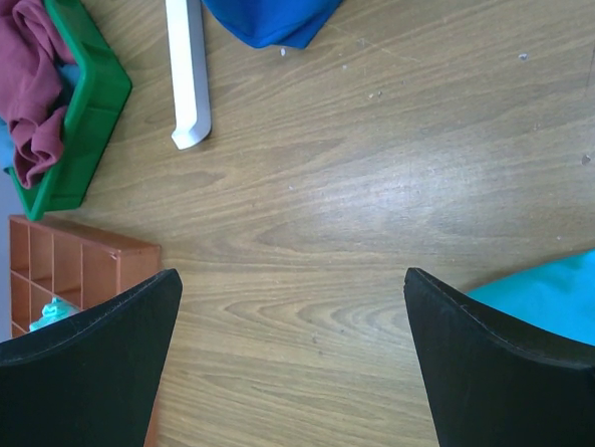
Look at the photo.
Please determine whether the surface at (x=574, y=126) is closer to the camera than the surface at (x=340, y=202). (Y/N) Answer: Y
what is distance between the surface at (x=304, y=291) and the surface at (x=132, y=49)
Report lengths in centimetres. Answer: 36.1 centimetres
Find the distance between the surface at (x=168, y=67) and the camera. Report lengths in centimetres. Answer: 42.9 centimetres
Estimate depth: the surface at (x=304, y=291). Report lengths in centimetres. Answer: 32.8 centimetres
Find the depth of the surface at (x=295, y=331). Report lengths in centimetres. Answer: 33.7 centimetres
